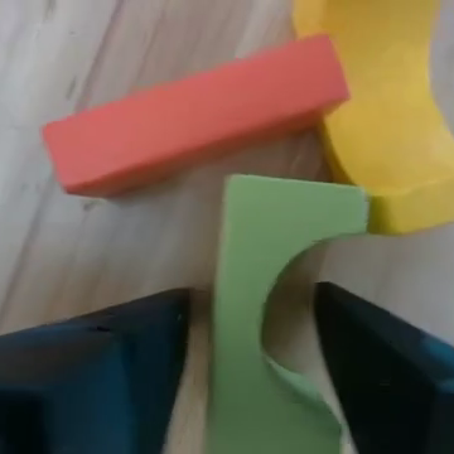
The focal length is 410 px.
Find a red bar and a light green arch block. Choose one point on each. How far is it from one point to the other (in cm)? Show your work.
Red bar: pixel (197, 114), depth: about 7.9 cm
Light green arch block: pixel (238, 303), depth: about 7.9 cm
Gap across the image: about 3.7 cm
Depth gap = 7.9 - 7.9 = 0.0 cm
Total distance = sqrt(gap across the image^2 + depth gap^2) = sqrt(3.7^2 + 0.0^2) = 3.7 cm
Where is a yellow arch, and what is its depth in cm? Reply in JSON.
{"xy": [410, 139], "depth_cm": 10.4}
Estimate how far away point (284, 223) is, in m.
0.078
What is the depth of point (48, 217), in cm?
10.7
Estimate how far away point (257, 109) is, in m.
0.079
